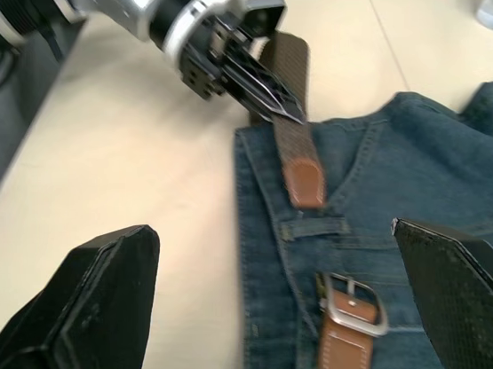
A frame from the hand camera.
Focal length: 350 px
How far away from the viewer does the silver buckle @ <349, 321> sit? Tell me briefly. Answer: The silver buckle @ <349, 321> has a depth from the camera of 21.2 cm.
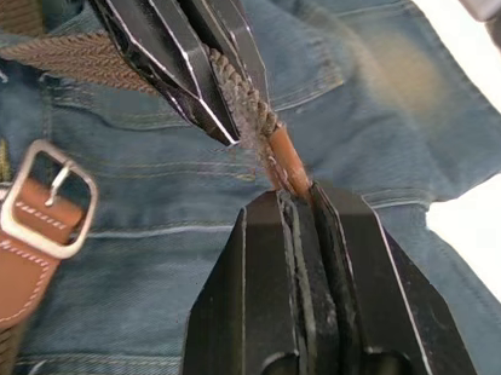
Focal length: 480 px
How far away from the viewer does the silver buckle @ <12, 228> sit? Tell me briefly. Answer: The silver buckle @ <12, 228> has a depth from the camera of 19.0 cm.
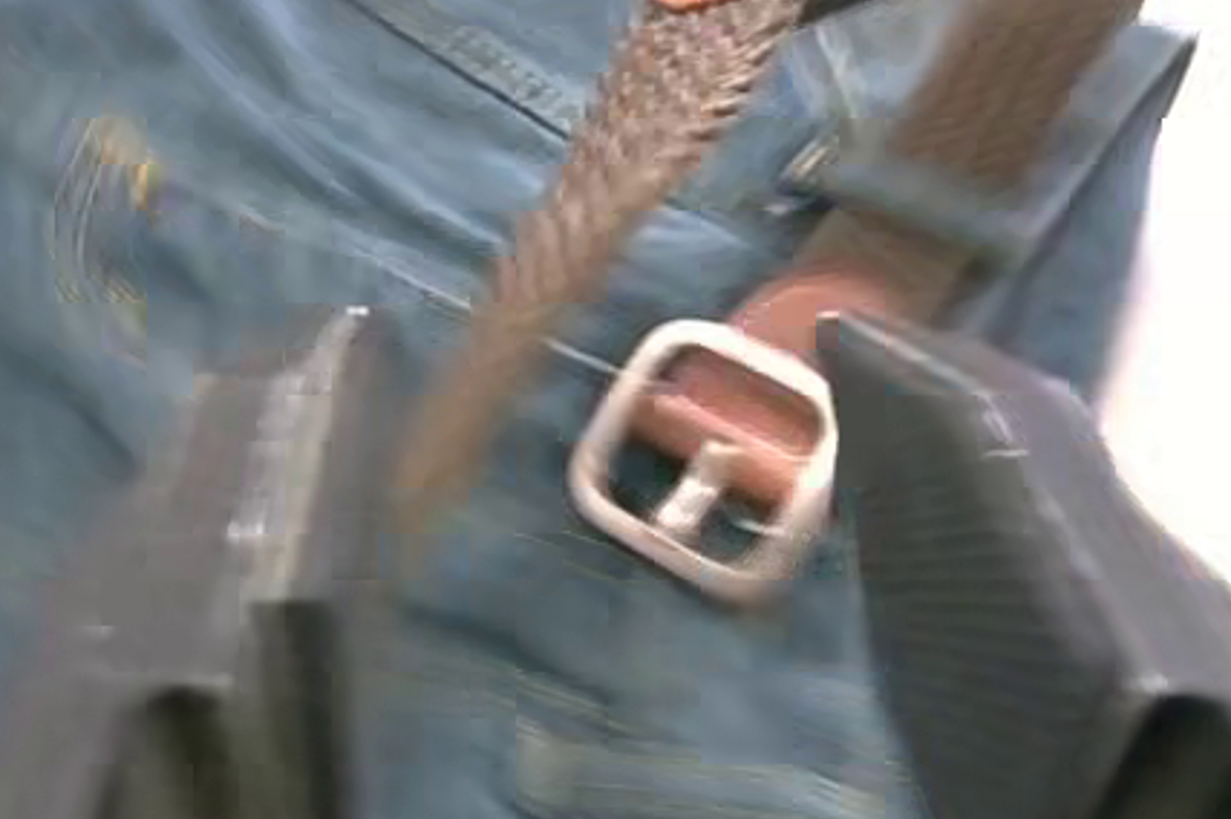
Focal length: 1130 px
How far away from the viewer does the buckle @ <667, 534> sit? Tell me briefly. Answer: The buckle @ <667, 534> has a depth from the camera of 19.2 cm.
